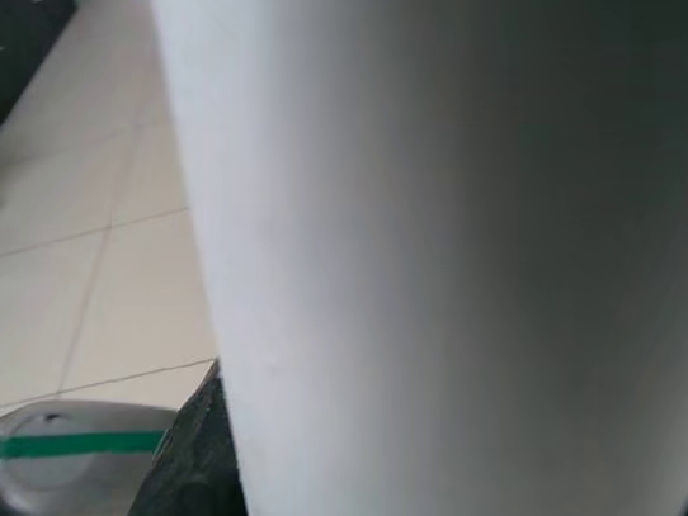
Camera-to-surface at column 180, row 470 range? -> The camera is 63mm from the surface at column 180, row 470.
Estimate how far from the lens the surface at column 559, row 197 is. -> The camera is 45mm from the surface at column 559, row 197.
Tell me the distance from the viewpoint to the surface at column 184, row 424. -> I'd say 70mm.
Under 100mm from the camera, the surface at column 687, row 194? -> Yes.
